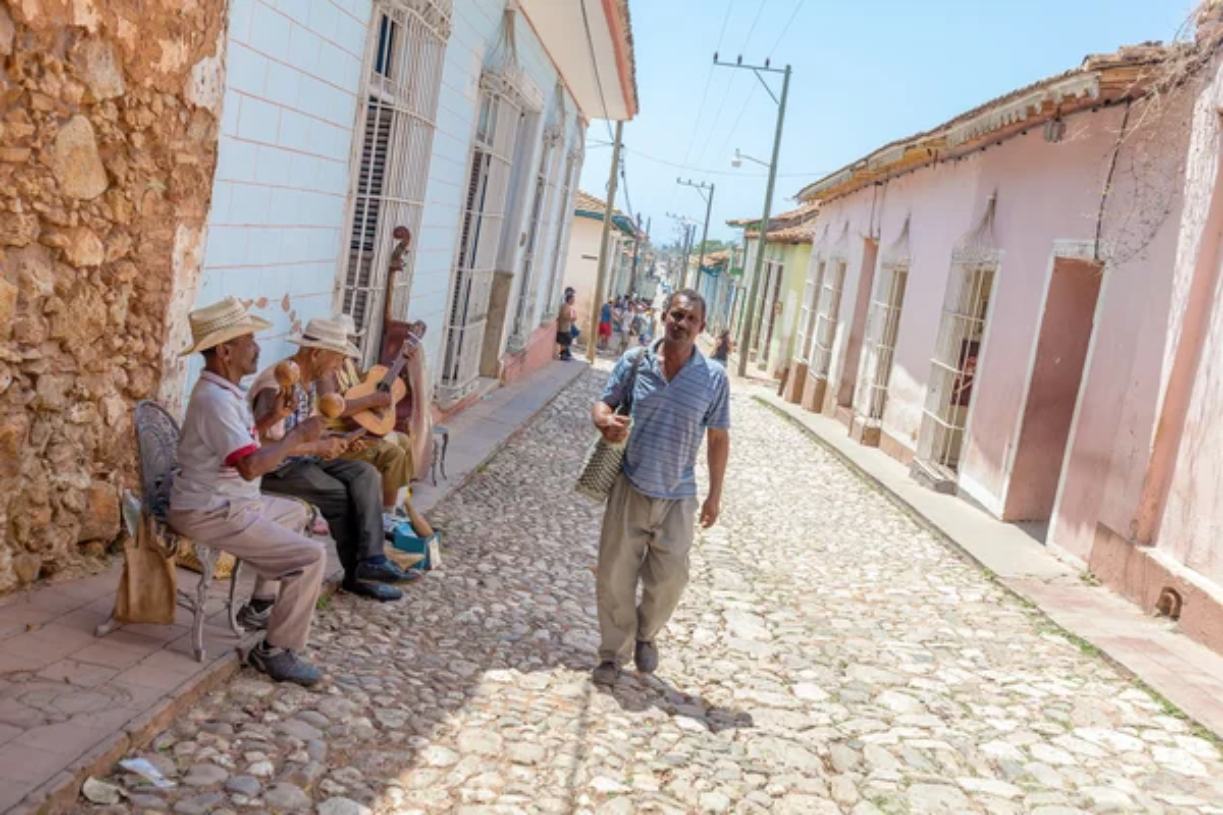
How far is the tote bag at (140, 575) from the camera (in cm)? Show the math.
Edge pixels: (144, 512), (124, 624)
Actual size: about 36.8 cm
Size in the image = sqrt((144 - 124)^2 + (624 - 512)^2) = 114 px
Focal length: about 1220 px
Depth = focal length * actual size / size in the image = 1220 * 36.8 / 114 = 393.8 cm
